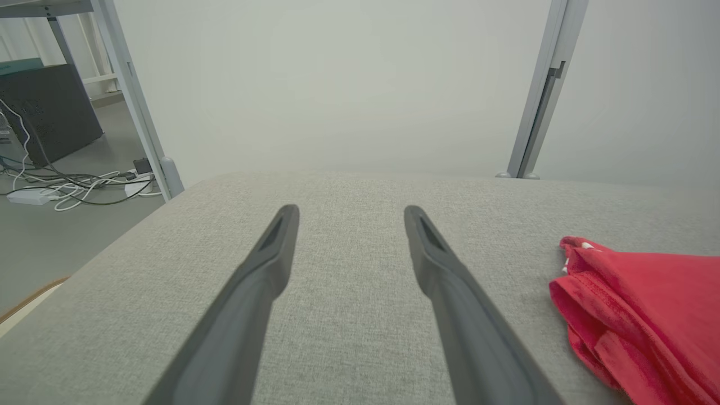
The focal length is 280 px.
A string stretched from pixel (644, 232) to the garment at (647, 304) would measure 17.3 cm.
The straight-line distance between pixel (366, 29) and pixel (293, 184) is 40.8 cm.
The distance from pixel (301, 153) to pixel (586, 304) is 70.3 cm.
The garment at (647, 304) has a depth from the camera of 16.9 cm.
